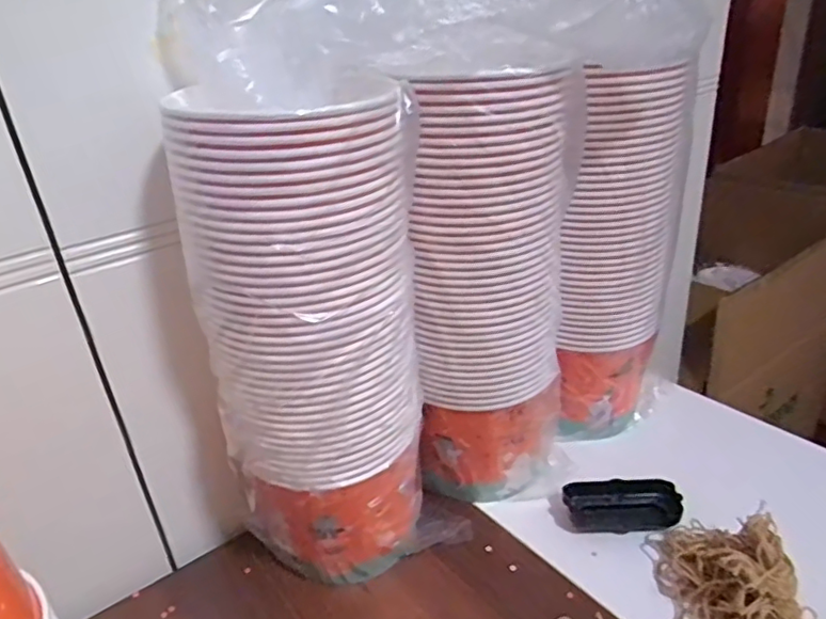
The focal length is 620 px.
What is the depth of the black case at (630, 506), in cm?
62.1
